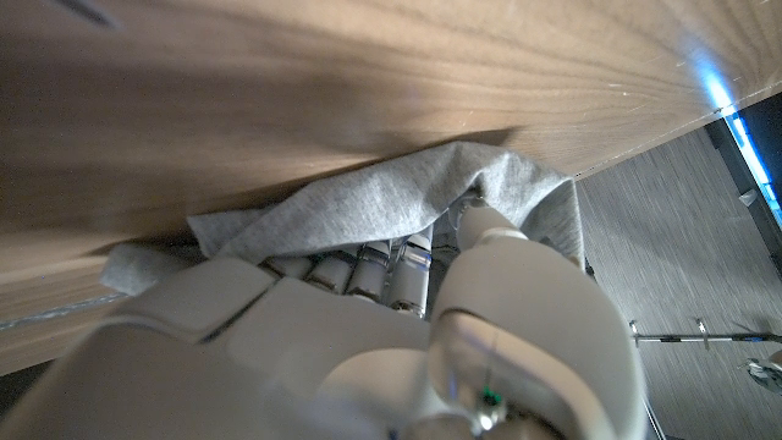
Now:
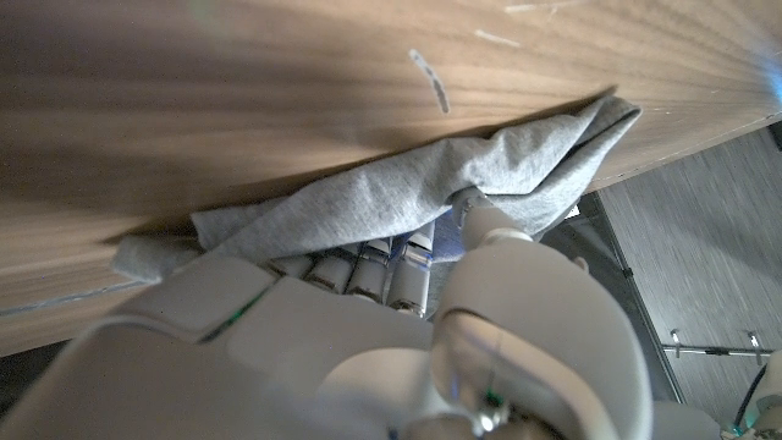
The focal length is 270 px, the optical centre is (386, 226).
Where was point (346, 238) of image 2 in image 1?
moved
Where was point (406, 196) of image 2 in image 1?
moved
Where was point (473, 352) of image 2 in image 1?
moved
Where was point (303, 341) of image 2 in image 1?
moved
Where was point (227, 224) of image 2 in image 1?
moved
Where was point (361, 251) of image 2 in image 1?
moved
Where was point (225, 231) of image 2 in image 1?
moved
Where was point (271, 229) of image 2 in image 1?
moved
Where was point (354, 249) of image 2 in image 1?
moved
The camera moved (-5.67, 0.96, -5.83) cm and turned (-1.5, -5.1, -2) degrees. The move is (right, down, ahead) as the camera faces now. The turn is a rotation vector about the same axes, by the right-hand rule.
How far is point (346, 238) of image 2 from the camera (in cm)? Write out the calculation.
Same point in image 1: it moved, so can't triangulate
Depth by eye ≈ 10.4 cm
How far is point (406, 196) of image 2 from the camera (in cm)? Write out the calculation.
Same point in image 1: it moved, so can't triangulate
Depth by eye ≈ 10.3 cm
